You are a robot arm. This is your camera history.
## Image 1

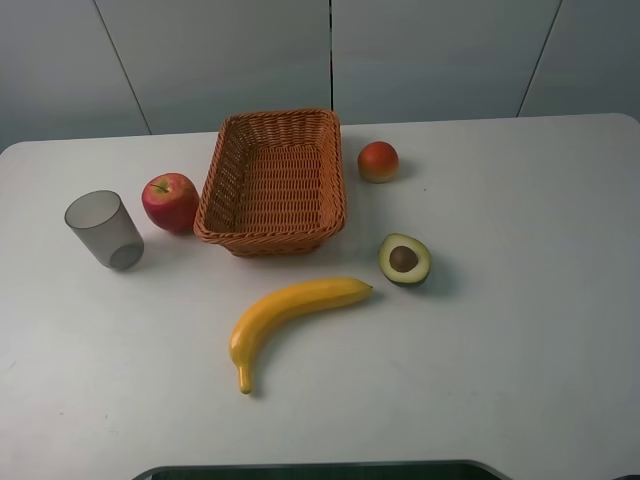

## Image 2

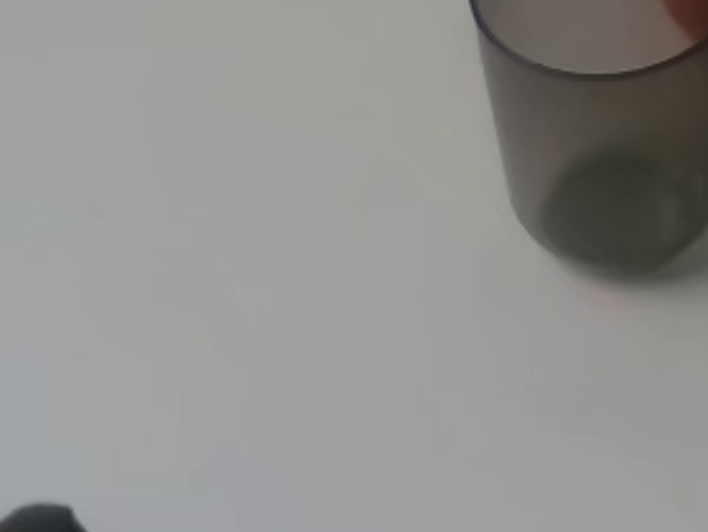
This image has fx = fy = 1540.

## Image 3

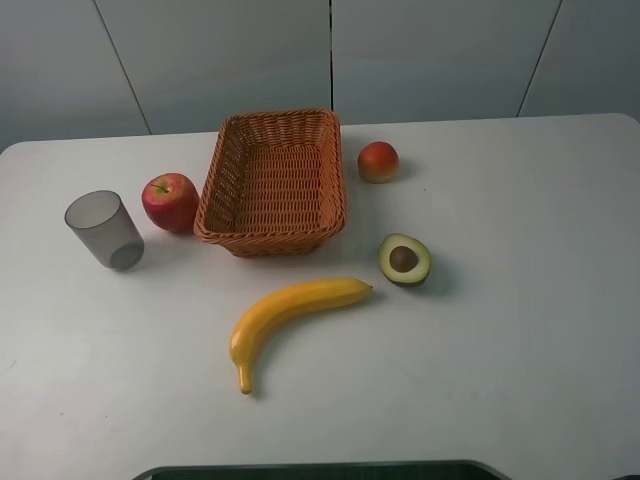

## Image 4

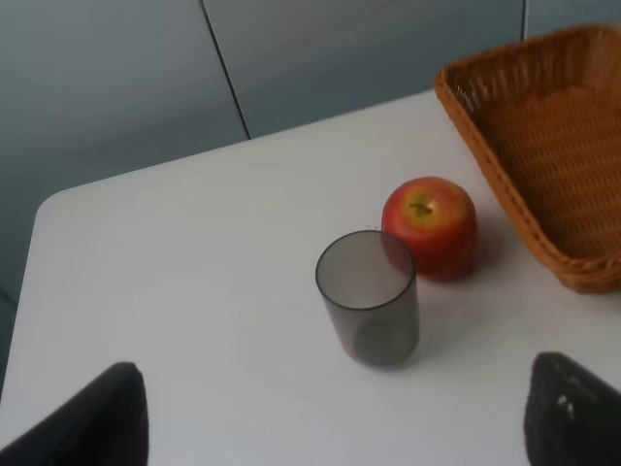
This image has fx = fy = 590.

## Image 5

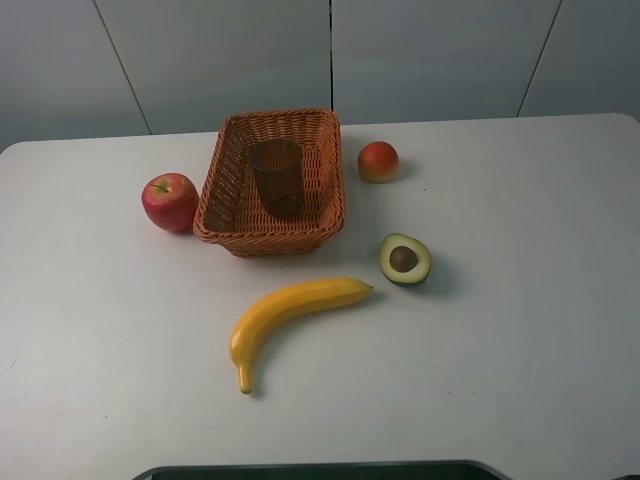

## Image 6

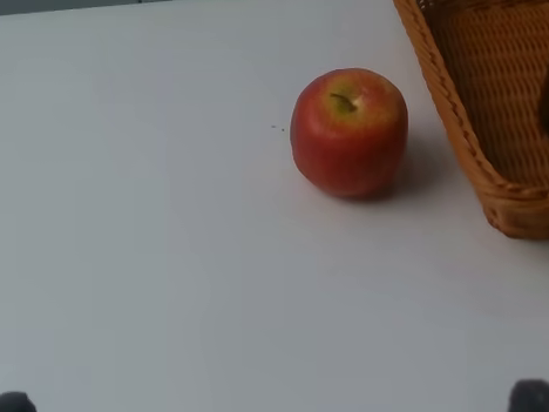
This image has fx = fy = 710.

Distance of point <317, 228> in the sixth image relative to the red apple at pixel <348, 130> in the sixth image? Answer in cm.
The direct distance between the red apple at pixel <348, 130> in the sixth image and point <317, 228> in the sixth image works out to 7.2 centimeters.
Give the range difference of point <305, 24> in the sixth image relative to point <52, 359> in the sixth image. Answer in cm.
The difference in camera distance, point <305, 24> in the sixth image minus point <52, 359> in the sixth image, is 23.3 centimeters.
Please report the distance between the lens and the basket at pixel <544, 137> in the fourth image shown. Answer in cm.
The depth of the basket at pixel <544, 137> in the fourth image shown is 58.7 centimeters.
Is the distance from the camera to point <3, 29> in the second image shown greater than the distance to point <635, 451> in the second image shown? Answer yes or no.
Yes
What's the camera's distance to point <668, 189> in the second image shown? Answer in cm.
Measured from the camera, point <668, 189> in the second image shown is 41.3 centimeters away.
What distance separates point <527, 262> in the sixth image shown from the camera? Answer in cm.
Point <527, 262> in the sixth image shown sits 47.1 centimeters from the camera.
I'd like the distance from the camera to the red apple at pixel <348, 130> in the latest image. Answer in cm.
The red apple at pixel <348, 130> in the latest image is at a depth of 46.0 centimeters.
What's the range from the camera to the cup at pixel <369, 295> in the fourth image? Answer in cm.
In camera coordinates, the cup at pixel <369, 295> in the fourth image has a depth of 44.6 centimeters.
